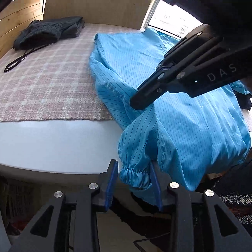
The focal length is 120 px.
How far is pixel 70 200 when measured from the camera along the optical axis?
65mm

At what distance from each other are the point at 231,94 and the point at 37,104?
2.145 feet

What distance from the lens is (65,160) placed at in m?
0.131

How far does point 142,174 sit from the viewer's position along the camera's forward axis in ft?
0.366

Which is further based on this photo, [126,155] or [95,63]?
[95,63]

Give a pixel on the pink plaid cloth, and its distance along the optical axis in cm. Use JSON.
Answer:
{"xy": [38, 87], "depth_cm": 16.9}

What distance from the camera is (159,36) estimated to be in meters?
0.365

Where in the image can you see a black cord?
[23, 58]

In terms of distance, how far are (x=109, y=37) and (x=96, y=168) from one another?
1.139 feet

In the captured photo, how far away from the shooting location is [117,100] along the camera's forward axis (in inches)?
6.25

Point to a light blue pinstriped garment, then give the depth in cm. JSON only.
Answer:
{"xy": [184, 116], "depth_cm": 19.9}

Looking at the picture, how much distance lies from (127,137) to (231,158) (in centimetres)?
30.0

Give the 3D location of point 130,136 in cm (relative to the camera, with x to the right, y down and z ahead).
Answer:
(0.4, 1.0, 12.2)

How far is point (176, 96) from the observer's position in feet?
0.733

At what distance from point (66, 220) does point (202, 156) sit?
21.8 centimetres

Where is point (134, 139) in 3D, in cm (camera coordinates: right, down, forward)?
(0.8, 1.3, 11.9)

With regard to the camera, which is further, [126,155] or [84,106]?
[84,106]

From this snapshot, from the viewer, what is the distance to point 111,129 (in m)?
0.167

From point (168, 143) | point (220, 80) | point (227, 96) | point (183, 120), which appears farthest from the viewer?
point (227, 96)

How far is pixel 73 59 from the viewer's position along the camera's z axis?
22.3cm
